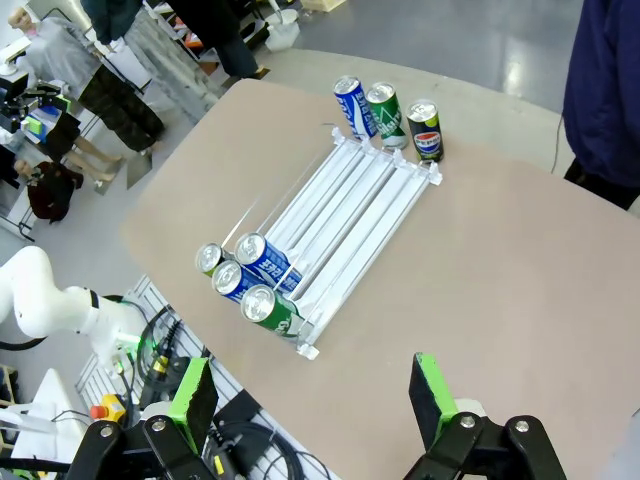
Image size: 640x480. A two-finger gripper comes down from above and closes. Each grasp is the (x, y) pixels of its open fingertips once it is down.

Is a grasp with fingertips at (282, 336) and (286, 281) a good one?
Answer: Yes

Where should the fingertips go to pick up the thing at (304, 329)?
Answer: [[255, 329], [276, 285]]

